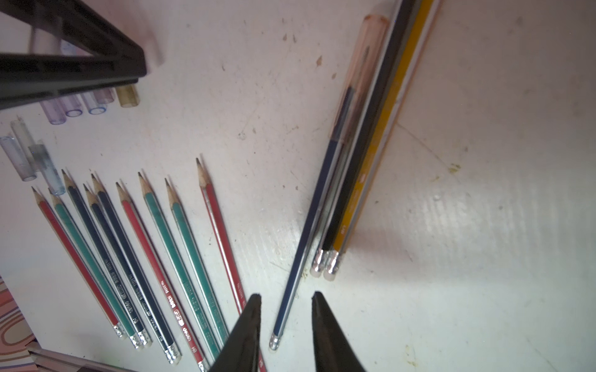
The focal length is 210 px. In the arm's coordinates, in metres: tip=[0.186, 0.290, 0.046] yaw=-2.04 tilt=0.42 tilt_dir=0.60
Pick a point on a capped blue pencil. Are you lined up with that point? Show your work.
Capped blue pencil: pixel (309, 226)
Going straight down, the gripper lands at: (310, 261)
Gap right in the image ≈ -0.001 m
Gap up in the image ≈ 0.022 m
Image right, in the arm's axes = (cos(yaw), sin(yaw)) = (cos(-2.04), sin(-2.04)) = (-0.452, -0.892)
Image up, in the arm's axes = (-sin(yaw), cos(yaw)) = (0.892, -0.452)
Move = gap right × image right + gap up × image up = -0.001 × (-0.452, -0.892) + 0.022 × (0.892, -0.452) = (0.020, -0.009) m
New position = tip + move = (0.186, 0.290) + (0.020, -0.009) = (0.206, 0.281) m
Distance to move = √(0.020² + (-0.009)²) = 0.022 m
Lined up (within 0.02 m)? 0.022 ≥ 0.02, so no
